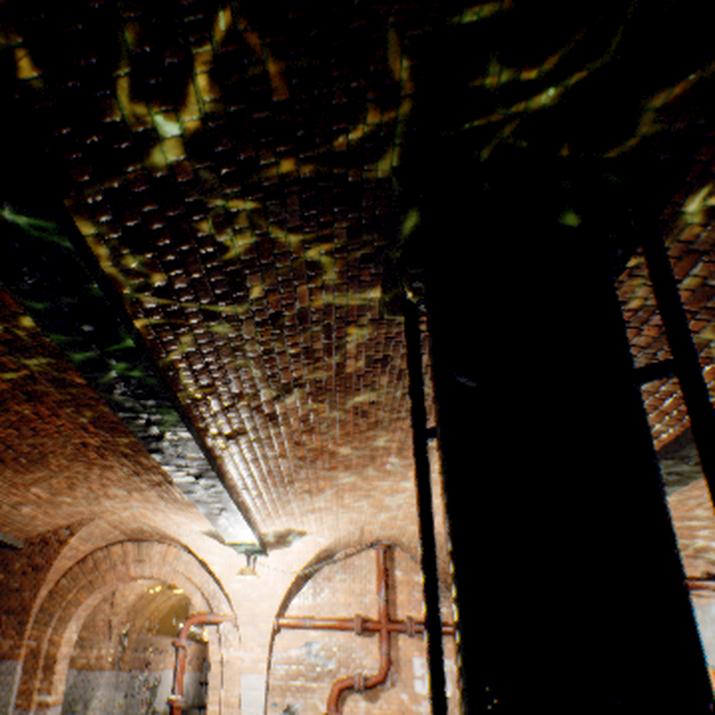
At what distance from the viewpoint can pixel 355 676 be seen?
40.6 feet

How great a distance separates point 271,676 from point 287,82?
12.2m

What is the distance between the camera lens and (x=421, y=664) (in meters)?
12.7

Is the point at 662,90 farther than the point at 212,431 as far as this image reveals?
No

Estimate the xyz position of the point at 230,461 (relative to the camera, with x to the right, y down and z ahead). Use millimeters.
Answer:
(-1524, 1193, 7248)

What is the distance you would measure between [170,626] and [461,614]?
22.7 m

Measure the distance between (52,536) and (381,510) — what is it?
6.64 meters

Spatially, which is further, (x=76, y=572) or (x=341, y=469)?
(x=76, y=572)

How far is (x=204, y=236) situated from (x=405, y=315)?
5.08 feet

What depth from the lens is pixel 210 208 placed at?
135 inches

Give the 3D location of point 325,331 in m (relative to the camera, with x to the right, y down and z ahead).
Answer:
(-0.29, -0.21, 5.00)

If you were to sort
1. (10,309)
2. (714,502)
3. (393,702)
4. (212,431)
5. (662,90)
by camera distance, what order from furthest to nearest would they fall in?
1. (393,702)
2. (212,431)
3. (10,309)
4. (662,90)
5. (714,502)

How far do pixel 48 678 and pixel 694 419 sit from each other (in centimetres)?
1347

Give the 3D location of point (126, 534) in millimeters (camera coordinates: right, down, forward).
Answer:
(-5004, 3787, 13065)

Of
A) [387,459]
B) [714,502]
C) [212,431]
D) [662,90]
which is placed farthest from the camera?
[387,459]

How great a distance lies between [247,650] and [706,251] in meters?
11.2

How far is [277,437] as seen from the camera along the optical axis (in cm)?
692

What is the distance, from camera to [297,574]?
12619 millimetres

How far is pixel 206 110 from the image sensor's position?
9.31 ft

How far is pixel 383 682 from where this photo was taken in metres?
12.4

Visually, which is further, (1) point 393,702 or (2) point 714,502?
(1) point 393,702

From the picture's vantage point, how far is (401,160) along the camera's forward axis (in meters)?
3.42

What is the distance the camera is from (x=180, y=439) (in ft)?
19.7
